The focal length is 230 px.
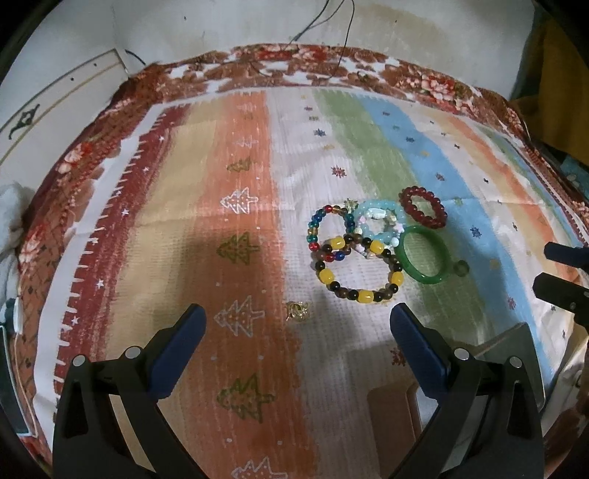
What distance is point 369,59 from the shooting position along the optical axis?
25.43 inches

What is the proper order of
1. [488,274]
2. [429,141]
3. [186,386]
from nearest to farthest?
1. [186,386]
2. [488,274]
3. [429,141]

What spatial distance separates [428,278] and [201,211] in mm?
265

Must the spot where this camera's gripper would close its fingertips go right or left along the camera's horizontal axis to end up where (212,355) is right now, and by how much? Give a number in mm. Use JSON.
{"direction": "left", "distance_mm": 68}

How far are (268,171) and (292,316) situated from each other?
7.60 inches

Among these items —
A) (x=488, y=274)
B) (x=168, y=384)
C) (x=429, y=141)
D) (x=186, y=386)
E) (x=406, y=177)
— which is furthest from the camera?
(x=429, y=141)

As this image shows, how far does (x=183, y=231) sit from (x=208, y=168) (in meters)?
0.112

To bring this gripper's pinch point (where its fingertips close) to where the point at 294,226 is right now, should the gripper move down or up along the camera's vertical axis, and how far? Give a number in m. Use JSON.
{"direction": "up", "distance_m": 0.053}

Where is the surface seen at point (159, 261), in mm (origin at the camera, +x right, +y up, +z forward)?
(-144, -18, 204)

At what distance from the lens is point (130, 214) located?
0.239 meters

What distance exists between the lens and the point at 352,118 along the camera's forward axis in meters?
0.408

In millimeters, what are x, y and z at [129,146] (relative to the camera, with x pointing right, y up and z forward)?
(-340, 194, 329)

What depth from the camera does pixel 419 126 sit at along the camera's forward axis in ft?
1.428

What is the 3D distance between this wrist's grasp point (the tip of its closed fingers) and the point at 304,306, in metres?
0.062

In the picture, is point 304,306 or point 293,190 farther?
point 293,190

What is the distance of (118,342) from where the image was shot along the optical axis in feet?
0.482

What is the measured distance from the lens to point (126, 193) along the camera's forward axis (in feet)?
0.854

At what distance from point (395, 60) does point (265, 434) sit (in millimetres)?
1115

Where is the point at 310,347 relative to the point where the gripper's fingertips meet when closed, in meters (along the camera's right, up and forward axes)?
(0.010, -0.048, 0.037)

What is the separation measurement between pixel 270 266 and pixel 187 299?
0.083 meters

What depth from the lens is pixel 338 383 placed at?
15.1 centimetres

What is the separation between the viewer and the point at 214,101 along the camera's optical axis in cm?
43.8

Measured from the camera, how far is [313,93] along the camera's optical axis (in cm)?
47.4

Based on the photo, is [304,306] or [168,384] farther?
[304,306]

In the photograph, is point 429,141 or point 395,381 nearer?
point 395,381

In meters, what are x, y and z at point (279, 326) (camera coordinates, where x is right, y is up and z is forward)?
(-0.015, -0.068, 0.176)

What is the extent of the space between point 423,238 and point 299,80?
0.572m
